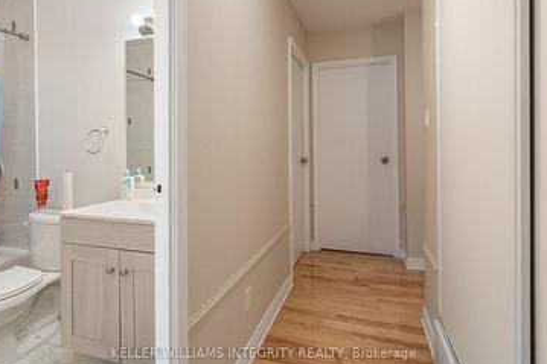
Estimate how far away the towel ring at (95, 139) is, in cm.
221.5
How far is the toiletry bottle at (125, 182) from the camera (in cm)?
205.5
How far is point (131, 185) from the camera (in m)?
2.023
